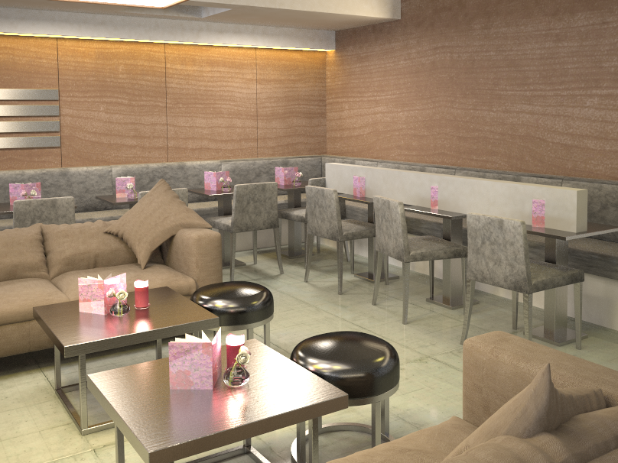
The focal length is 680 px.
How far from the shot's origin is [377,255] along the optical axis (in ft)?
15.1

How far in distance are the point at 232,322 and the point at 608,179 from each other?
8.87ft

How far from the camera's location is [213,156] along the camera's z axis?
6739 millimetres

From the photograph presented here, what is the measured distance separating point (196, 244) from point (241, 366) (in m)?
1.68

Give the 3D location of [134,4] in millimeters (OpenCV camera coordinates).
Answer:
(-937, -1216, 3549)

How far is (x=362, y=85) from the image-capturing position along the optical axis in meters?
6.74

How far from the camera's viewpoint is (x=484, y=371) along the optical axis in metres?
2.03

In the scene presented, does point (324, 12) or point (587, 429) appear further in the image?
point (324, 12)

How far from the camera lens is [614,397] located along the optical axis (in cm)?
169

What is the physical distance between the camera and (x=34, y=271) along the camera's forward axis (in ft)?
12.9

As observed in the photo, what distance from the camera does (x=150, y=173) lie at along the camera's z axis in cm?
625

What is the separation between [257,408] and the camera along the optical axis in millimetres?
2162

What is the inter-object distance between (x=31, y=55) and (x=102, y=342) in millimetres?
3808

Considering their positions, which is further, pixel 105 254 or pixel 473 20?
pixel 473 20

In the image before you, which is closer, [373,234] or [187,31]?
[373,234]

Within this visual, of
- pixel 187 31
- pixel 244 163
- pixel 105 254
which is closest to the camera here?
pixel 105 254

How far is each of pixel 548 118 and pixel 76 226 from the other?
11.0 feet

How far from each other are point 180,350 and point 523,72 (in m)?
3.76

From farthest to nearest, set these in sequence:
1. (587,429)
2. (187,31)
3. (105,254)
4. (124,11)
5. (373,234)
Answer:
(187,31), (124,11), (373,234), (105,254), (587,429)

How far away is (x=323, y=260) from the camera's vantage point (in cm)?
608

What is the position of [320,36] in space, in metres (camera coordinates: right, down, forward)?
(0.11, -2.06, 6.96)

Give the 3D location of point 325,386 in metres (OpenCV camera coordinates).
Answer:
(0.06, 0.51, 2.32)

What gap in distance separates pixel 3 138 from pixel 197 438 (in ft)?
14.9
